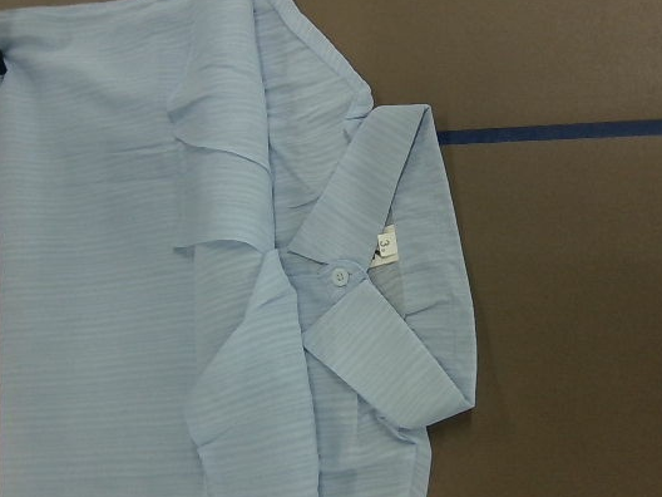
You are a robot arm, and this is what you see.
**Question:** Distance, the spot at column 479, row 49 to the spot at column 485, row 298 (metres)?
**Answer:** 0.170 metres

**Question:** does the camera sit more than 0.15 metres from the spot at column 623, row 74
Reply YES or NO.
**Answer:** YES

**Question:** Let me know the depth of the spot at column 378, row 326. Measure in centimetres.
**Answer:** 37.6 centimetres

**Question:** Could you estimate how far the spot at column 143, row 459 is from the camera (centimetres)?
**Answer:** 41.6 centimetres

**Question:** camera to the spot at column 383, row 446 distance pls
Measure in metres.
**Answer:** 0.358 metres

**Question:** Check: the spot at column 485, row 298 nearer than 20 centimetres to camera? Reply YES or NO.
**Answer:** NO

